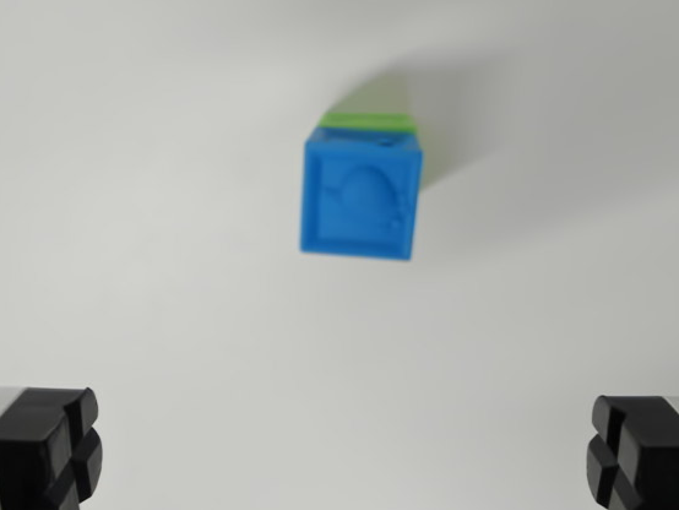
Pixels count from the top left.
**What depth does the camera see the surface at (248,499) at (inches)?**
18.5 inches

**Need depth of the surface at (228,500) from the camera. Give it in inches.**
18.6 inches

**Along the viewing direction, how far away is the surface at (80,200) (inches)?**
15.8 inches

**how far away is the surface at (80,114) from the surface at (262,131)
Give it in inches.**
4.4 inches

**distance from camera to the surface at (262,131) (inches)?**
15.1 inches

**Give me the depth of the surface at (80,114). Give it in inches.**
15.1 inches

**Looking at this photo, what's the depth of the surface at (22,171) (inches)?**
15.6 inches

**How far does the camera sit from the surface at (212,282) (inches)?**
16.4 inches

